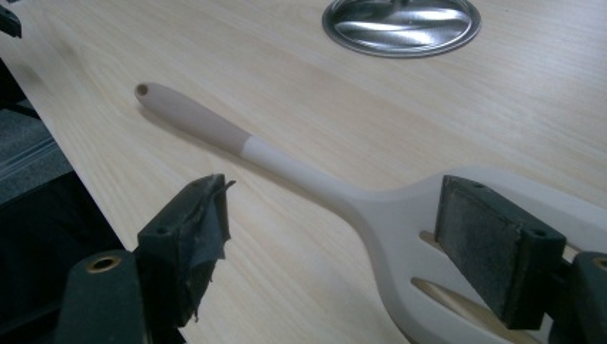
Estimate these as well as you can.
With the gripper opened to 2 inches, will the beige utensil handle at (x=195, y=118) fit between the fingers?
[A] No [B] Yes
B
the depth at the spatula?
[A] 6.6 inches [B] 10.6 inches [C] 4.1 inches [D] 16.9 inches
A
